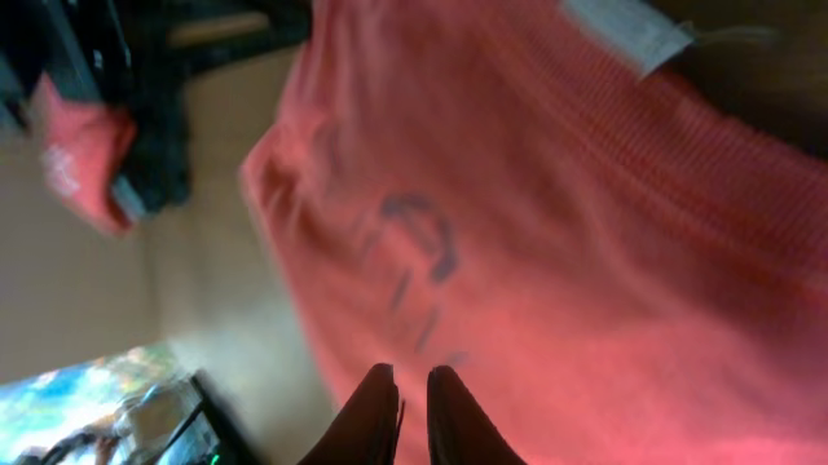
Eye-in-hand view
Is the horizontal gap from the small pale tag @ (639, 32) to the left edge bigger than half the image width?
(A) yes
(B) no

A

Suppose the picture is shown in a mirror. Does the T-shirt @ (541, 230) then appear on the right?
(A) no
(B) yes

A

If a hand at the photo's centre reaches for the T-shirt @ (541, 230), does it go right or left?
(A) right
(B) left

A

